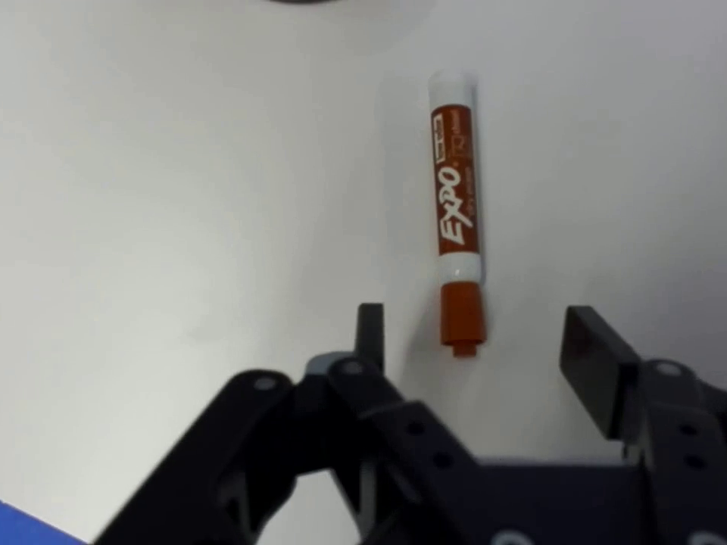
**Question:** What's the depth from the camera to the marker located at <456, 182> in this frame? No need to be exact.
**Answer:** The marker located at <456, 182> lies at roughly 9 inches from the camera.

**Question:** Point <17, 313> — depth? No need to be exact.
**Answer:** As far as I can tell, point <17, 313> is 9 inches from the camera.

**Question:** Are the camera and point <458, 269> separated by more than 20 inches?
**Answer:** no

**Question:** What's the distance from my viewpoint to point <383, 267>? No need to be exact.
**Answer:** From the lens, point <383, 267> is about 9 inches away.

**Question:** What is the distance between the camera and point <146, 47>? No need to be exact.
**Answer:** The estimated depth of point <146, 47> from the camera is 10 inches.

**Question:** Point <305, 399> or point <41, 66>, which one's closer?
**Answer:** Looking at point <41, 66> and point <305, 399>, the camera sits closer to point <305, 399>.

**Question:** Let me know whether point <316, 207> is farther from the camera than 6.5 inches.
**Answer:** yes

